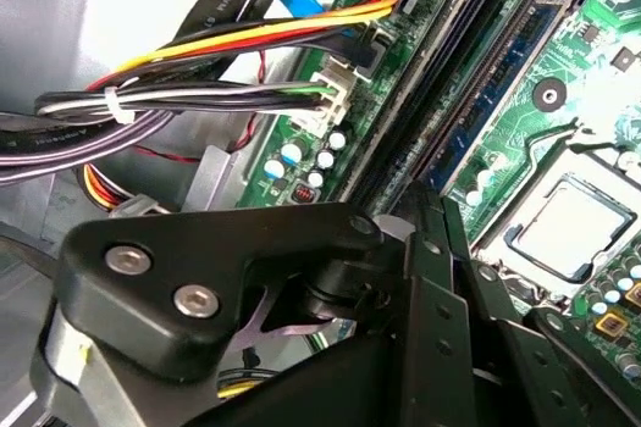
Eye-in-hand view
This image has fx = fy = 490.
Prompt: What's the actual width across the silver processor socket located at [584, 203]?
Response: The silver processor socket located at [584, 203]: about 6.3 cm.

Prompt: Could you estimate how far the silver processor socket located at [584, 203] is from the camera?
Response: About 18.4 cm.

